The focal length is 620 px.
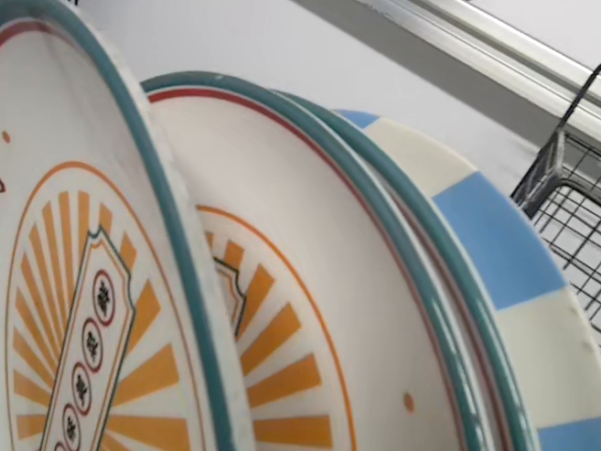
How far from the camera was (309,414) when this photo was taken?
12.6 cm

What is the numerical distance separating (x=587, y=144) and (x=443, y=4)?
10.8 cm

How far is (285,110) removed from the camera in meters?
0.128

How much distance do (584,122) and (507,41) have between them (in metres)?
0.058

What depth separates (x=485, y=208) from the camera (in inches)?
6.68

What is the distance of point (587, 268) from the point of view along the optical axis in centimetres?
37.4

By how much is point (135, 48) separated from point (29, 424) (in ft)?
1.249

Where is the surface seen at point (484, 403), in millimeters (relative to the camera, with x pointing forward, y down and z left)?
(110, 28, -30)

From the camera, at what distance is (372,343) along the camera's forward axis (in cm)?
11.7

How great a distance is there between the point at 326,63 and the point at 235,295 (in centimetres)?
32.8

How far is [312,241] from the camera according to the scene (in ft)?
0.412

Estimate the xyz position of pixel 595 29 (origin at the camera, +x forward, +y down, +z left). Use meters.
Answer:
(0.368, -0.109, -0.171)

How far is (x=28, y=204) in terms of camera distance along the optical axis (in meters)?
0.175

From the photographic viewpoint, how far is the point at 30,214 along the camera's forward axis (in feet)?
0.576

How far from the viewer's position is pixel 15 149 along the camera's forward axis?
0.171 metres

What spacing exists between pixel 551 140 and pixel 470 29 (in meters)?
0.073

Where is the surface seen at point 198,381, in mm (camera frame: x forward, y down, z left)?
(80, 19, 13)
